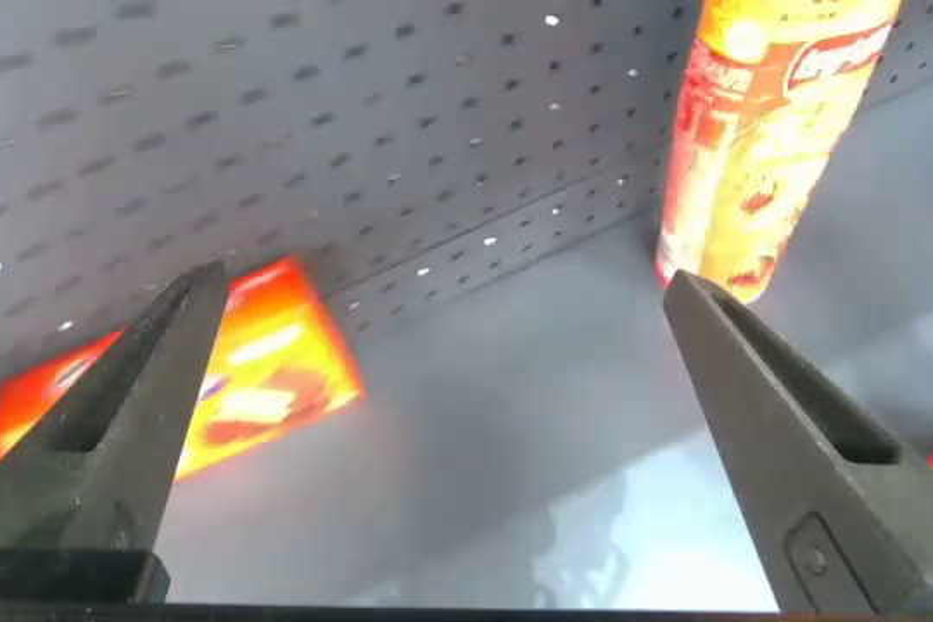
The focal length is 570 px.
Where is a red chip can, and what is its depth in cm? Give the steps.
Pixel: (762, 140)
Edge pixels: (676, 114), (830, 155)
Size in the image = sqrt((830 - 676)^2 + (155 - 114)^2) = 159 px
Actual size: about 7.2 cm
Distance = focal length * actual size / size in the image = 570 * 7.2 / 159 = 25.8 cm
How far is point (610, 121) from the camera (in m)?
0.346
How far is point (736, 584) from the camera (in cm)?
26.8
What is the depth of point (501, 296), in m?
0.399
